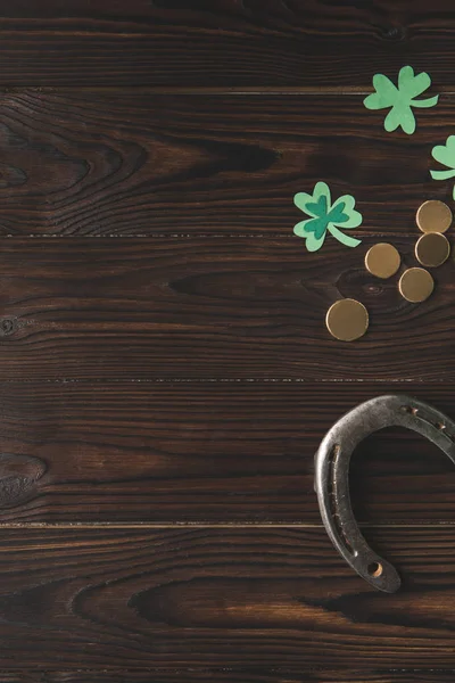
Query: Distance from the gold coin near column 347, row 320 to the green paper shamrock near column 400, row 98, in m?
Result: Around 0.151 m.
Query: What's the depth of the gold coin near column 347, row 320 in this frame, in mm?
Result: Roughly 742 mm from the viewpoint.
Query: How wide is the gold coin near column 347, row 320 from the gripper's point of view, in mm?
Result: Something like 28 mm.
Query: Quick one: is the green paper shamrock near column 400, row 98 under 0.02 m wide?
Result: No.
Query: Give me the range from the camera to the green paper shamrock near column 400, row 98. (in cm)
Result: Depth: 74.3 cm.
